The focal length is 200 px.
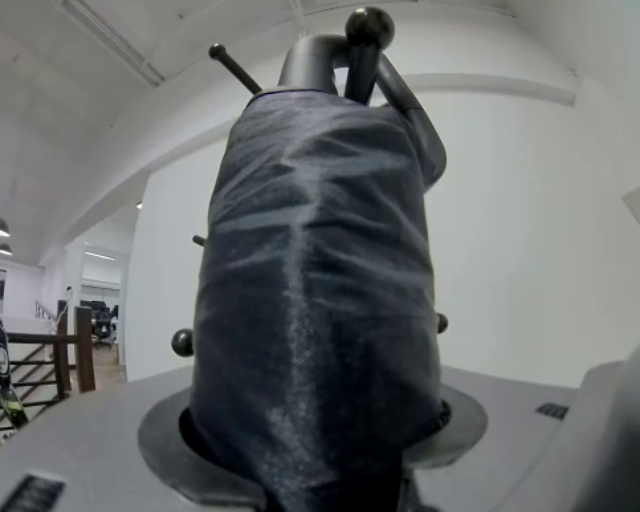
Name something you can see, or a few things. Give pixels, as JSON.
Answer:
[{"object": "umbrella", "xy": [317, 350]}]

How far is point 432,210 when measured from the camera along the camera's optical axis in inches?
20.57

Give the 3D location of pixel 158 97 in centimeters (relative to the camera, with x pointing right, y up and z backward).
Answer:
(-157.3, 154.4, -130.1)

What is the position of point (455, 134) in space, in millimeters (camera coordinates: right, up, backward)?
(463, 412, -544)

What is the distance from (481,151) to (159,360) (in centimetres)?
148.8

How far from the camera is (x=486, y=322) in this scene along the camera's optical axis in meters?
0.42

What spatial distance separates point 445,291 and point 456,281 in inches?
1.52

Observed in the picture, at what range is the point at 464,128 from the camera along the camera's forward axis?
53.9cm

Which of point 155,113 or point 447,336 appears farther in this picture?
point 155,113

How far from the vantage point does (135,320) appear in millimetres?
780

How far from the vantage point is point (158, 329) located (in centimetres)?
71.5

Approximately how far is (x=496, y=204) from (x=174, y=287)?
1196 mm

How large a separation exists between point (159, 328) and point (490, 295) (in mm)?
1210

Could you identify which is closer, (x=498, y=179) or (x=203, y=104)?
(x=498, y=179)

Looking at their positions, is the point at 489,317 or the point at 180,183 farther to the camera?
the point at 180,183

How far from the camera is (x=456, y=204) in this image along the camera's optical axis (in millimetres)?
505

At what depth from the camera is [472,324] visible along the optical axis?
43.2 cm

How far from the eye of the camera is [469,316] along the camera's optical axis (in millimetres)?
438
